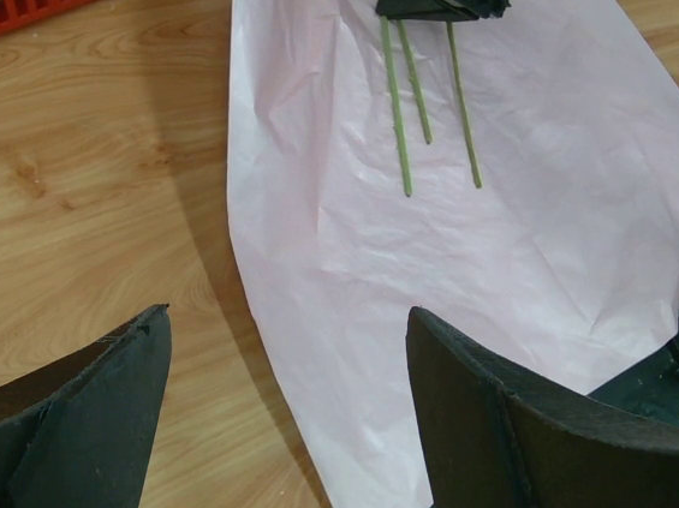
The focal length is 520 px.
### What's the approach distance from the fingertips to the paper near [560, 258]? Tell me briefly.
Approximately 19.9 centimeters.

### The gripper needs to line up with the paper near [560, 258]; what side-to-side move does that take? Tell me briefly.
23.3 centimeters to the right, more or less.

